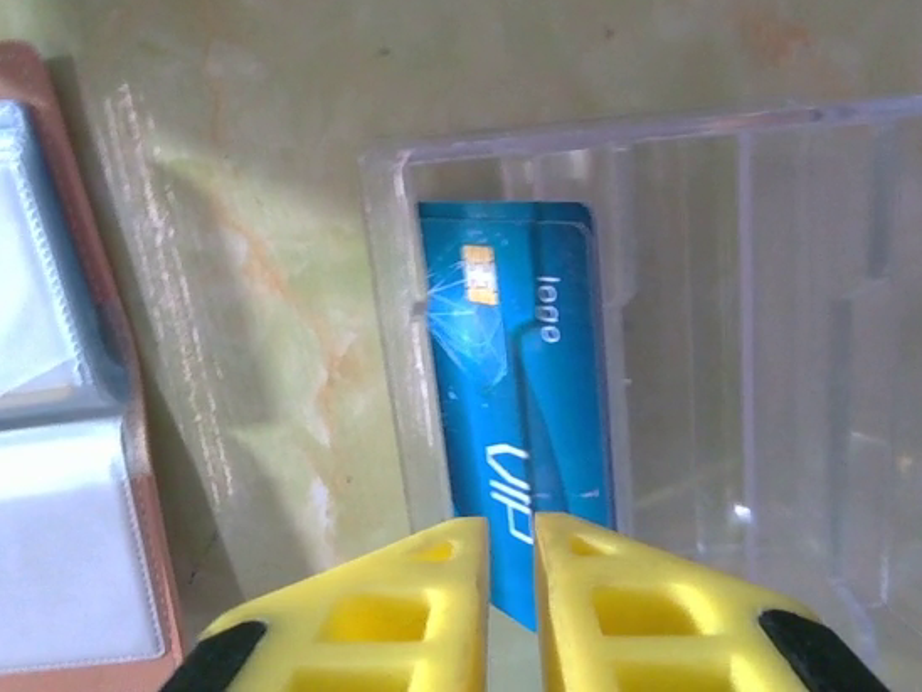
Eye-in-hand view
To set a cup at the far left of the pair in the image, next to which object should it go, the credit card near [515, 305] or the wallet?
Answer: The wallet
Hooking the wallet and towing it rightward across the picture would take it which way, away from the centre or toward the centre?
Answer: Toward the centre
If this photo were flipped upside down, would the wallet appear below the credit card near [515, 305]?
Answer: No
